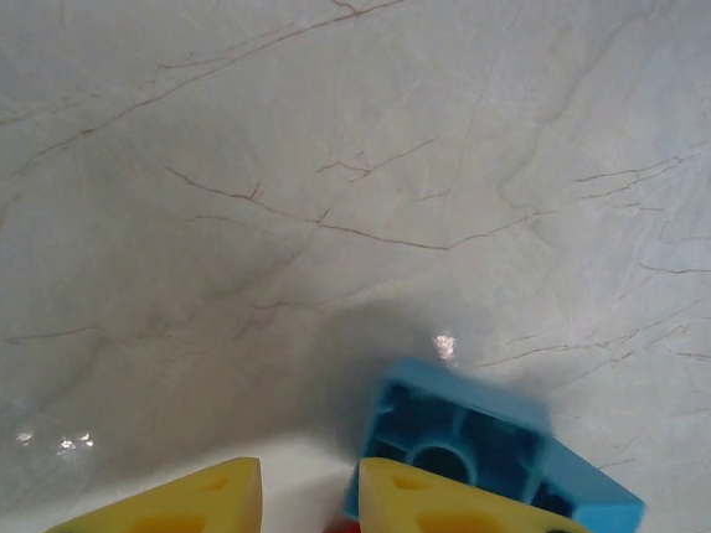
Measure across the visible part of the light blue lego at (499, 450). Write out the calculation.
Physical size ≈ 6.0 cm
Opposite edges: (372, 401), (642, 506)
Size in pixels = √((642 - 372)² + (506 - 401)²) = 290 px
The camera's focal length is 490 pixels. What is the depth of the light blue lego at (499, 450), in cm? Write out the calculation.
Distance from the camera = focal length × physical size / size in pixels = 490 × 6.0 / 290 = 10.1 cm
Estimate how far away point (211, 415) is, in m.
0.103
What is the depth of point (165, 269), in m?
0.093
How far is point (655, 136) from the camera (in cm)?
11.6
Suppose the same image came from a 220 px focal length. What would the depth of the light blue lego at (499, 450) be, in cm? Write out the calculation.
Distance from the camera = focal length × physical size / size in pixels = 220 × 6.0 / 290 = 4.6 cm
